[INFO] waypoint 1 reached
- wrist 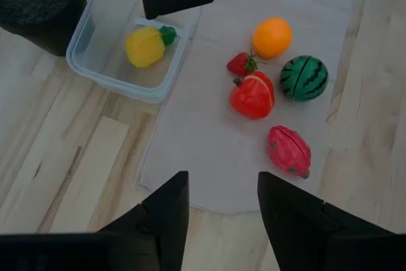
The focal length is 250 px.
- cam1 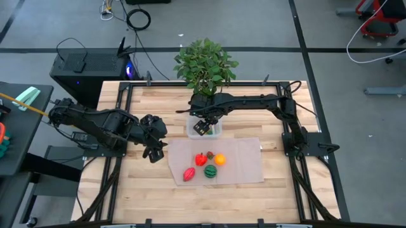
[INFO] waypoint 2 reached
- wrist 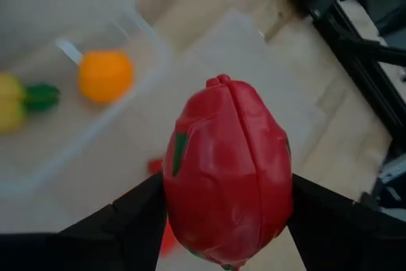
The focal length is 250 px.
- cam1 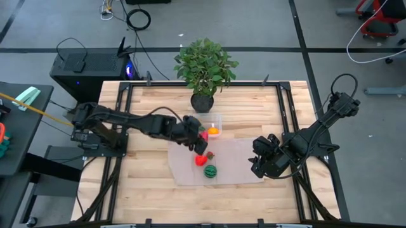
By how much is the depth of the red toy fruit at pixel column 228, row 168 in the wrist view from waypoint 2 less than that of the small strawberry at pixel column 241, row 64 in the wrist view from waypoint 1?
281 mm
